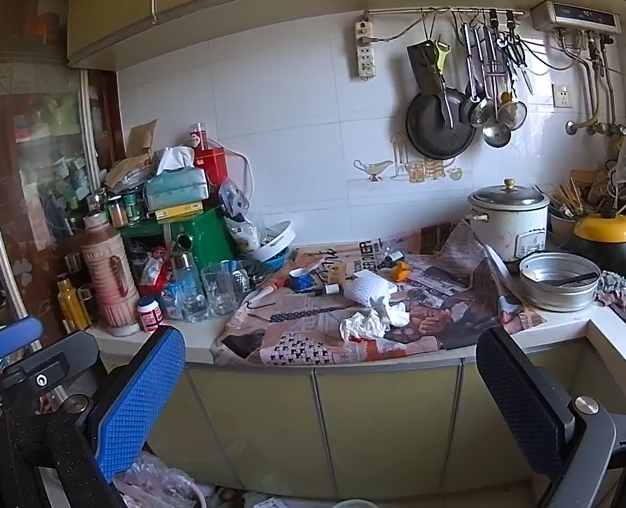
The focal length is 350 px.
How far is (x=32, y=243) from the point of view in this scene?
80.3 cm

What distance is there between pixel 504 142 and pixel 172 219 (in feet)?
3.288

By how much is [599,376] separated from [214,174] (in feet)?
3.937

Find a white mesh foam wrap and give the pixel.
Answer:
(367, 286)

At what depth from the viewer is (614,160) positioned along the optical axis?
2.771 ft

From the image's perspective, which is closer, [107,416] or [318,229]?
[107,416]

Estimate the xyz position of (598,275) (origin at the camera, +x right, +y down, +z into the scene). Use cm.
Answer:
(67.3, 6.4, 61.6)

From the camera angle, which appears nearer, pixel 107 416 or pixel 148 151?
pixel 107 416

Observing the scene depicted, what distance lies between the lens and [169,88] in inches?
42.03

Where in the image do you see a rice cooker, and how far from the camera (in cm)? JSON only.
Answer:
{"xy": [510, 219], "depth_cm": 77.9}

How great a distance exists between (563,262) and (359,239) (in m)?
0.655

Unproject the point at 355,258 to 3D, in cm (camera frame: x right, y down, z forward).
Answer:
(13.7, 1.5, 112.7)

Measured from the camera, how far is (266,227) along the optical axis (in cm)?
118.5

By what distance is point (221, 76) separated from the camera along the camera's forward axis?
1.030 metres

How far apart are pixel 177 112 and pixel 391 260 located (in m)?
0.887

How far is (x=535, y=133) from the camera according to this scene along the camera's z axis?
0.935 meters

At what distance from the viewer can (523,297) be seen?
0.711 metres

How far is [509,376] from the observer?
0.297 ft

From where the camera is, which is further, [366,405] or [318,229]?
[318,229]
